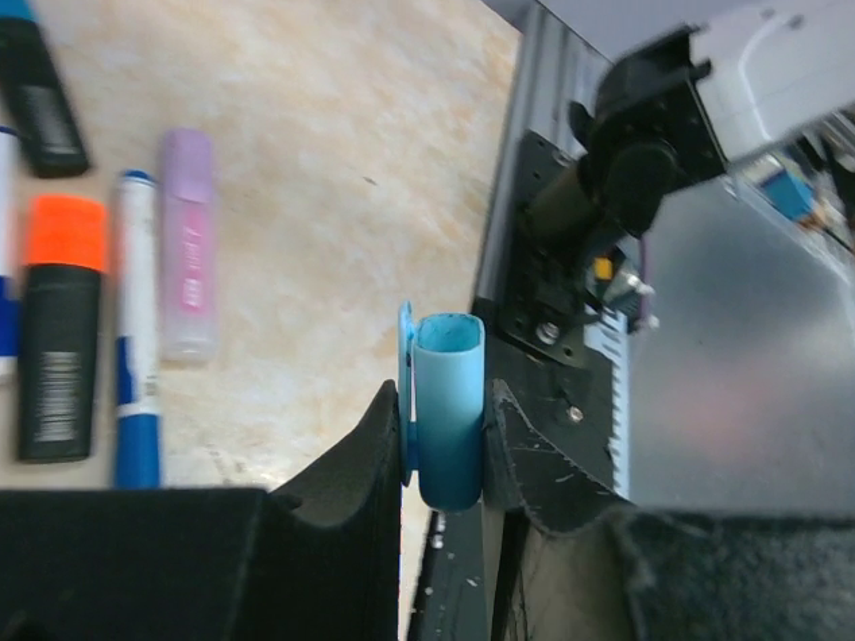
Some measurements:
[INFO] width (the light blue cap): 0.017 m.
[INFO] camera range to the light blue cap: 0.112 m.
[INFO] the light blue cap longest visible dimension: 0.042 m.
